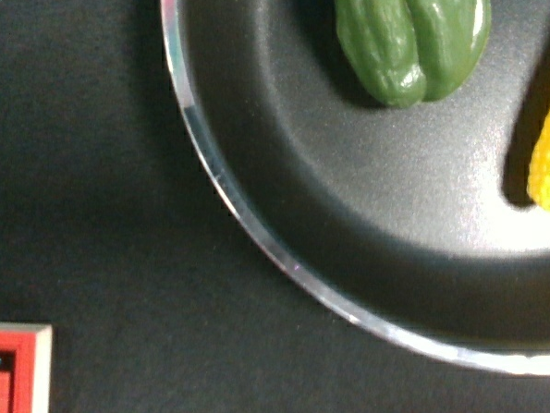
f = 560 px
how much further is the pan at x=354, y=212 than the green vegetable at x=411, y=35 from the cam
33 millimeters

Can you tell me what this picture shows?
A dark round pan holding a green pepper and part of a bumpy yellow item sits on a black surface, with the corner of a red and white object at the lower left.

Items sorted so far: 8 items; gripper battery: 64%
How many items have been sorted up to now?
So far, 8 items have been sorted.

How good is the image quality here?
The picture is slightly soft and grainy, with a bright glare on the right side.

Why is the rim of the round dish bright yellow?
It's silvery, not yellow.

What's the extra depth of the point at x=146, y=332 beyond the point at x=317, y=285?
40 millimeters

